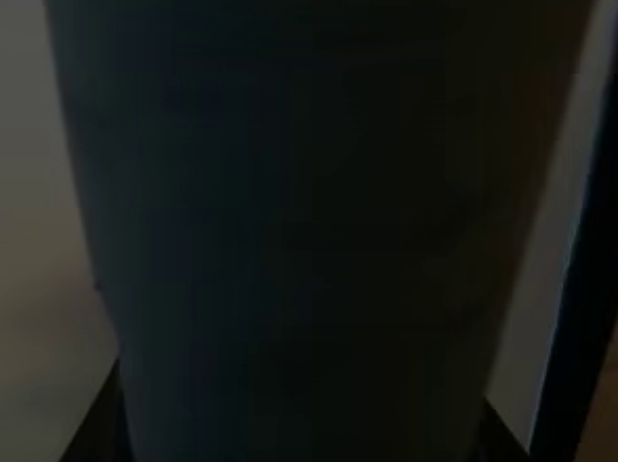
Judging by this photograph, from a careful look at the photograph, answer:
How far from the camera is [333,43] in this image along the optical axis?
0.266 feet

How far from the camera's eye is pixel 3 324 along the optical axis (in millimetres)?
353

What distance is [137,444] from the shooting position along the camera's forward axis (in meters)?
0.072

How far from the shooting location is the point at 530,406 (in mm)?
552

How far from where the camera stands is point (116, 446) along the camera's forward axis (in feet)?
0.232

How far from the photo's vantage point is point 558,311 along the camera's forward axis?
1.556 feet
